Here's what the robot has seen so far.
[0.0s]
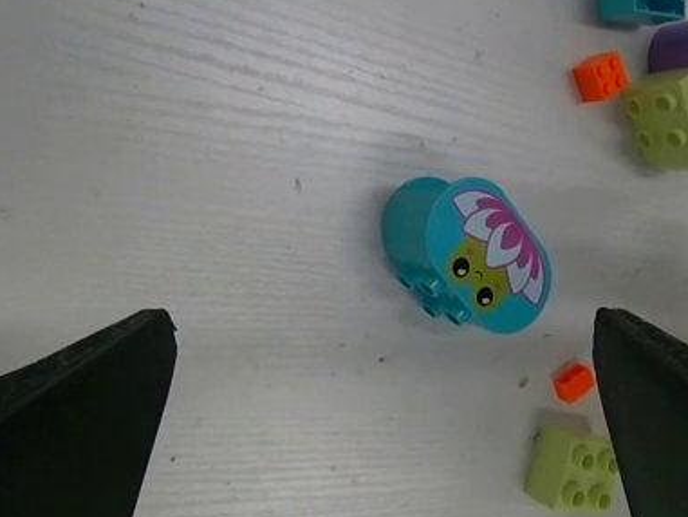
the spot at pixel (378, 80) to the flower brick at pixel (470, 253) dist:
7.1 cm
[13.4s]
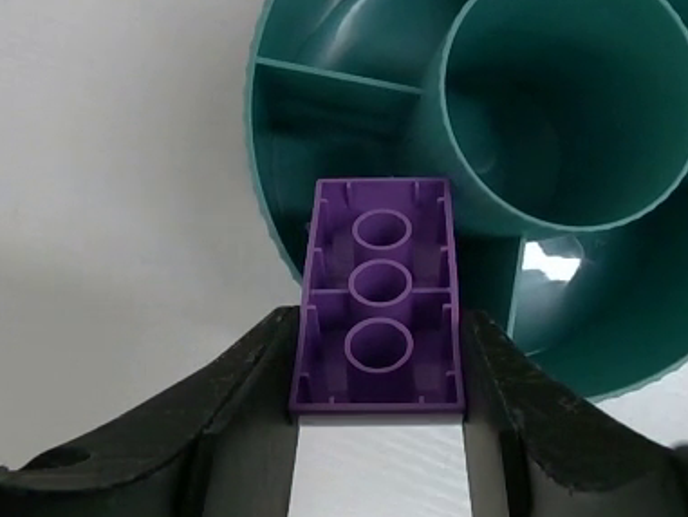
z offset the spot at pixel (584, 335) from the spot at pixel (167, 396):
13.2 cm
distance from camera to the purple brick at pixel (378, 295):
14.9 cm
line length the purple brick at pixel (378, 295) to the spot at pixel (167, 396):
6.0 cm
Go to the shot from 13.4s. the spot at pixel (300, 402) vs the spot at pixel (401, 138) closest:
the spot at pixel (300, 402)
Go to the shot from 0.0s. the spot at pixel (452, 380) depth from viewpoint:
28.3 cm
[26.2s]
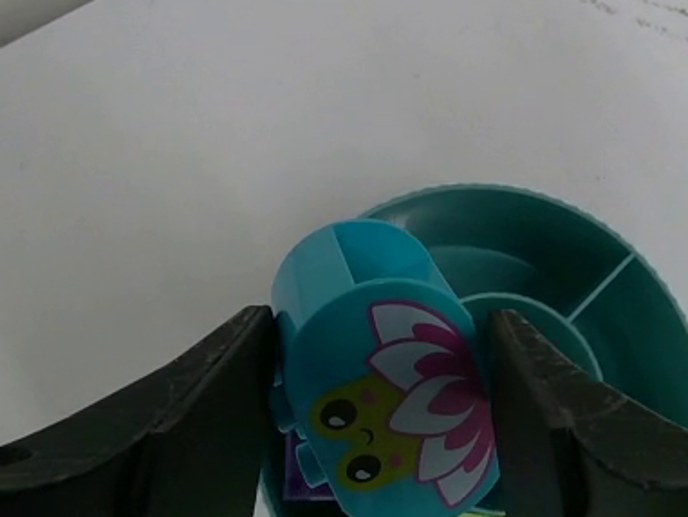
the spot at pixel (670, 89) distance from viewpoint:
35.1 cm
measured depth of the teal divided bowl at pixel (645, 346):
25.0 cm
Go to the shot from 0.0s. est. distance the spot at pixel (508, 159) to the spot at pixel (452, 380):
9.2 cm
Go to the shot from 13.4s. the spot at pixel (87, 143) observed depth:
26.2 cm
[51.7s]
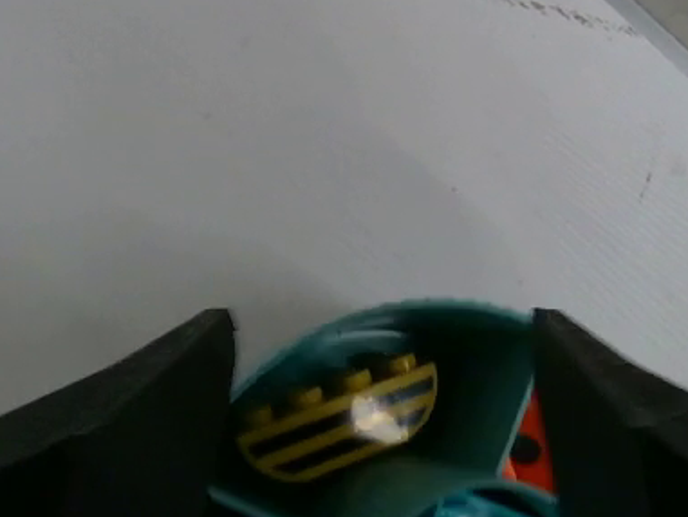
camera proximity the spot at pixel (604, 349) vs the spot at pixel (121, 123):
the spot at pixel (604, 349)
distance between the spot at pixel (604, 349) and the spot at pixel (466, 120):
20.4 cm
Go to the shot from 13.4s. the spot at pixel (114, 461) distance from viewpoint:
7.4 cm
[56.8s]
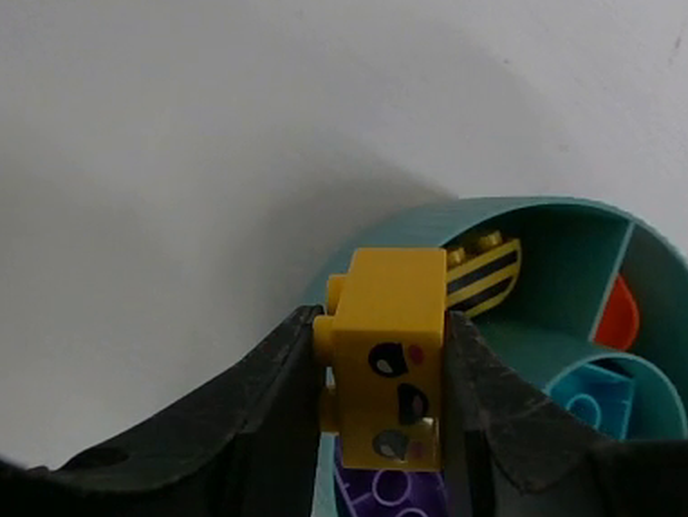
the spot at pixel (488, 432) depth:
8.0 cm
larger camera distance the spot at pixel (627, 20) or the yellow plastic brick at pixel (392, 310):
the spot at pixel (627, 20)
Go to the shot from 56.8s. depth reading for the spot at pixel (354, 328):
12.8 cm
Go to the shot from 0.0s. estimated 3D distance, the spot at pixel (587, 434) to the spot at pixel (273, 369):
15.1 cm
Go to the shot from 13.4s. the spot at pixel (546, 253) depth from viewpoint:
24.8 cm
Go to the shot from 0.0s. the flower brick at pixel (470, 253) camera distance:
24.2 cm
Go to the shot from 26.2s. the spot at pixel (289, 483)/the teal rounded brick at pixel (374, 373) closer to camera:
the teal rounded brick at pixel (374, 373)
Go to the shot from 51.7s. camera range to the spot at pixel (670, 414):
8.3 cm
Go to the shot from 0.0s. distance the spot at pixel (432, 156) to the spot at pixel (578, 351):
11.6 cm
